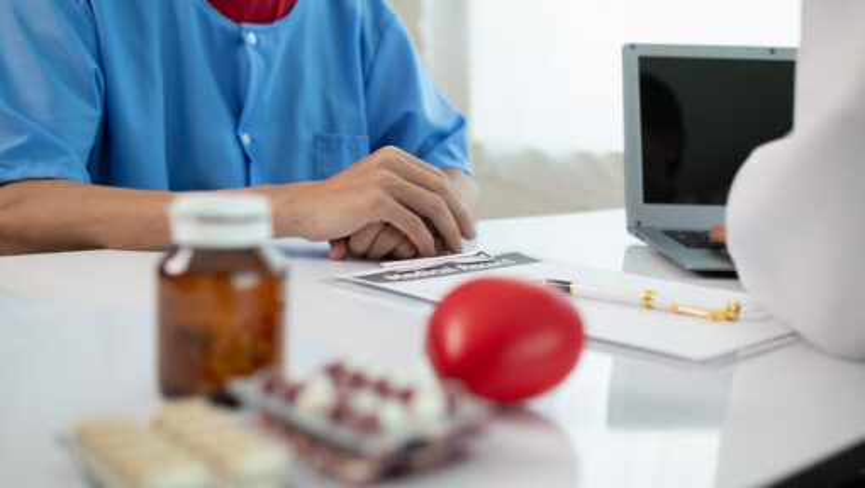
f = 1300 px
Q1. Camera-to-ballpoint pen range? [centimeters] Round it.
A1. 82

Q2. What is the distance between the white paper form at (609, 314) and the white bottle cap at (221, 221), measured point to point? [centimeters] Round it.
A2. 31

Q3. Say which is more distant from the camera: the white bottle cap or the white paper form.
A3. white paper form

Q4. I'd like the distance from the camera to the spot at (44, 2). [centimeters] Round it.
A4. 116

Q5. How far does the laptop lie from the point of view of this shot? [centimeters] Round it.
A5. 126

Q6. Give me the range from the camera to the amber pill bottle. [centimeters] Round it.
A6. 60

